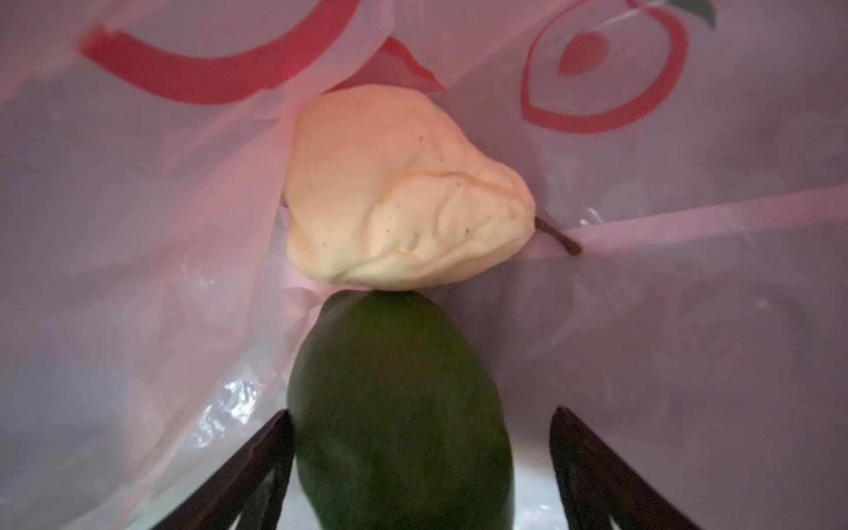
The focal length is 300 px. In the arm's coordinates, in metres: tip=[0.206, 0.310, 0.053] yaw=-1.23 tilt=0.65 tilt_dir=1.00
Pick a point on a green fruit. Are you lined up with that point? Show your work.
Green fruit: pixel (404, 455)
Where the gripper would land if it went straight down: (415, 427)
Offset right in the image ≈ 0.005 m, ignoring height (the point only appears left of the landing spot because of the viewpoint)
Offset up in the image ≈ 0.002 m
Image right, in the arm's axes = (cos(yaw), sin(yaw)) = (cos(-1.23), sin(-1.23)) = (0.334, -0.942)
Image up, in the arm's axes = (-sin(yaw), cos(yaw)) = (0.942, 0.334)
Move = offset right × image right + offset up × image up = 0.005 × (0.334, -0.942) + 0.002 × (0.942, 0.334) = (0.004, -0.004) m
New position = tip + move = (0.206, 0.310) + (0.004, -0.004) = (0.210, 0.306) m
Distance to move = √(0.004² + (-0.004)²) = 0.006 m
Lined up (within 0.02 m)? 0.006 < 0.02, so yes
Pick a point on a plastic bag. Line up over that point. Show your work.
Plastic bag: pixel (681, 334)
Where the gripper would land if it went straight down: (415, 427)
Offset right in the image ≈ 0.079 m
Offset up in the image ≈ 0.026 m
Image right, in the arm's axes = (cos(yaw), sin(yaw)) = (cos(-1.23), sin(-1.23)) = (0.334, -0.942)
Image up, in the arm's axes = (-sin(yaw), cos(yaw)) = (0.942, 0.334)
Move = offset right × image right + offset up × image up = 0.079 × (0.334, -0.942) + 0.026 × (0.942, 0.334) = (0.051, -0.066) m
New position = tip + move = (0.206, 0.310) + (0.051, -0.066) = (0.257, 0.244) m
Distance to move = √(0.051² + (-0.066)²) = 0.083 m
Lined up already (within 0.02 m)? 0.083 ≥ 0.02, so no
